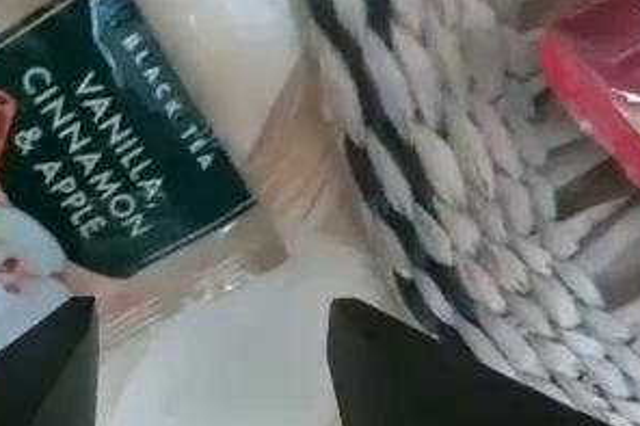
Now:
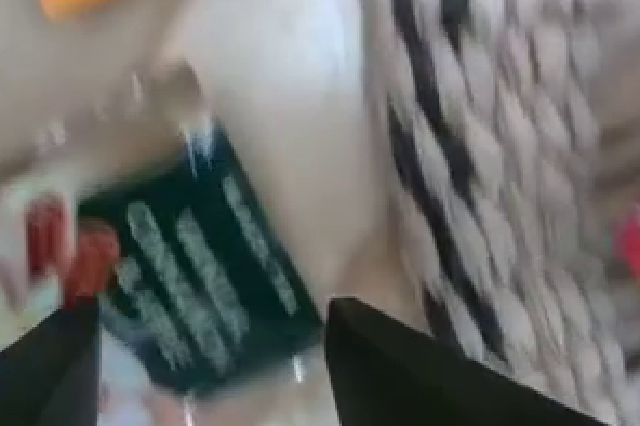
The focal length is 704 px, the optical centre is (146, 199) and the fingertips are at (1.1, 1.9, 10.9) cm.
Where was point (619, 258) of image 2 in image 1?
[545, 85]
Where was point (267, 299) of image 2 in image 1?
[182, 161]
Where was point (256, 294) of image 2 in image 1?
[169, 155]
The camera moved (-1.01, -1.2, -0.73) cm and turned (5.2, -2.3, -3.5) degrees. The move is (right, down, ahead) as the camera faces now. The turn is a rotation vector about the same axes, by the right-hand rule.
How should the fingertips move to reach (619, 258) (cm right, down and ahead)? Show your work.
Same point in image 1: (545, 85)
Lens distortion: small
Without the rotation = (545, 85) rotated by (-5.2, 2.3, 3.5) degrees = (584, 174)
Disparity in y = 174 - 258 = -84 px
Pixels from centre = 174 - 199 = -25 px
Depth = (focal length * move down - pixels from centre * move ahead) / disparity = (704 * (-1.2) - (-25) * (-0.73)) / (-84) = (-844.8 - 18.25) / (-84) = -863.05 / (-84) = 10.3 cm
Right of the camera = (x - centre x) * depth / focal length = (619 - 146) * 10.3 / 704 = 6.9 cm
Down from the camera = (y - centre y) * depth / focal length = (258 - 199) * 10.3 / 704 = 0.9 cm
Offset = (right, down, depth) - fingertips = (6.9, 0.9, 10.3) - (1.1, 1.9, 10.9) = (5.8, -1.0, -0.6) cm
If I closed now, would that point be between the fingertips? no
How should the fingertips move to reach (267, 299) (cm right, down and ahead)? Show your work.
Same point in image 1: (182, 161)
Lens distortion: small
Without the rotation = (182, 161) rotated by (-5.2, 2.3, 3.5) degrees = (211, 228)
Disparity in y = 228 - 299 = -71 px
Pixels from centre = 228 - 199 = 29 px
Depth = (focal length * move down - pixels from centre * move ahead) / disparity = (704 * (-1.2) - 29 * (-0.73)) / (-71) = (-844.8 - (-21.17)) / (-71) = -823.63 / (-71) = 11.6 cm
Right of the camera = (x - centre x) * depth / focal length = (267 - 146) * 11.6 / 704 = 2.0 cm
Down from the camera = (y - centre y) * depth / focal length = (299 - 199) * 11.6 / 704 = 1.6 cm
Offset = (right, down, depth) - fingertips = (2.0, 1.6, 11.6) - (1.1, 1.9, 10.9) = (0.9, -0.3, 0.7) cm
If I closed now, would that point be between the fingertips? maybe
